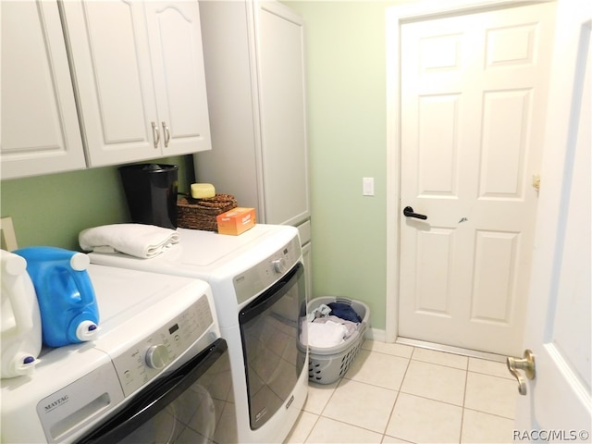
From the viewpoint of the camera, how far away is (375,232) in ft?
7.93

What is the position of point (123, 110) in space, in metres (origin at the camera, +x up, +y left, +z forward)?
(0.41, 0.64, 1.42)

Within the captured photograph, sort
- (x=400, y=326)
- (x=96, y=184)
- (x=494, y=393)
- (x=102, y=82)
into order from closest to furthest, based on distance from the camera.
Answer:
(x=102, y=82), (x=96, y=184), (x=494, y=393), (x=400, y=326)

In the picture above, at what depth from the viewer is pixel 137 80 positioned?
1.47m

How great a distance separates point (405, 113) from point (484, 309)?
1.25 m

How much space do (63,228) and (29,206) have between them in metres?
0.16

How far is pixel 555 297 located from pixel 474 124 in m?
1.53

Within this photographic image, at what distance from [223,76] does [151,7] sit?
484mm

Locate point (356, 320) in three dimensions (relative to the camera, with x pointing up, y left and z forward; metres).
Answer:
(-0.62, -0.38, 2.40)

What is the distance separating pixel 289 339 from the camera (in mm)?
1680

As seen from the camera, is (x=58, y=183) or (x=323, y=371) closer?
(x=58, y=183)

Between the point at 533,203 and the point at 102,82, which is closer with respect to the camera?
the point at 102,82

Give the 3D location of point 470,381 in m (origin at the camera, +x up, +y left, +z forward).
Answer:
(-0.89, -0.97, 2.14)

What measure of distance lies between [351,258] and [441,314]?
2.17ft

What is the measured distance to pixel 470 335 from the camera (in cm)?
238

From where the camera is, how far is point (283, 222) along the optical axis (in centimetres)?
216

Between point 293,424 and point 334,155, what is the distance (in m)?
1.51

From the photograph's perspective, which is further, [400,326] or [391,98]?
[400,326]

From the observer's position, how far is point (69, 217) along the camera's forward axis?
1.57 metres

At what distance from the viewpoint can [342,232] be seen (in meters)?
2.50

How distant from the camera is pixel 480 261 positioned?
2248 mm

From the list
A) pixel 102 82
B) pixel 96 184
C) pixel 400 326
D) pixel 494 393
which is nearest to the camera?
pixel 102 82

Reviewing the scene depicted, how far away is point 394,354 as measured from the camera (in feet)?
7.92
